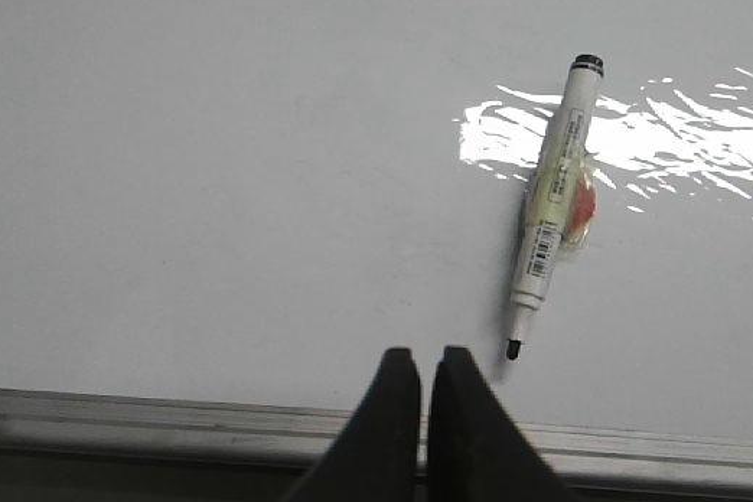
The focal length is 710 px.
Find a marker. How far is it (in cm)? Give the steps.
Pixel: (561, 195)
Opposite edges: (525, 202), (593, 214)
Apparent span = sqrt((593 - 525)^2 + (214 - 202)^2) = 69 px
True span ≈ 3.1 cm
Depth = focal length * true span / apparent span = 710 * 3.1 / 69 = 31.9 cm
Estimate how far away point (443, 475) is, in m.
0.089
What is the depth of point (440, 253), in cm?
30.8
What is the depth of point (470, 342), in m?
0.295
